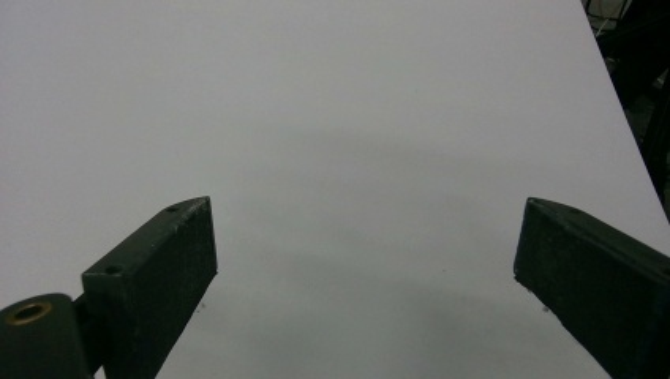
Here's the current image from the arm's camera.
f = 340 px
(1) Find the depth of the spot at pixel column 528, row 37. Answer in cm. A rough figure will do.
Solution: ~23 centimetres
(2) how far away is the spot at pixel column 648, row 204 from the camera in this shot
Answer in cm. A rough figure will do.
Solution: ~15 centimetres
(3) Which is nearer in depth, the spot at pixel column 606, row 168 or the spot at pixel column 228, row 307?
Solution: the spot at pixel column 228, row 307
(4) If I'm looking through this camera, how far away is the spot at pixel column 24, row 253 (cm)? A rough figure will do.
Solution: ~13 centimetres
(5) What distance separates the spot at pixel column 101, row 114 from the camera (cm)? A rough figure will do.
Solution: ~17 centimetres
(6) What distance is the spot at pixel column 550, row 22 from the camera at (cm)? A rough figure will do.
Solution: ~24 centimetres
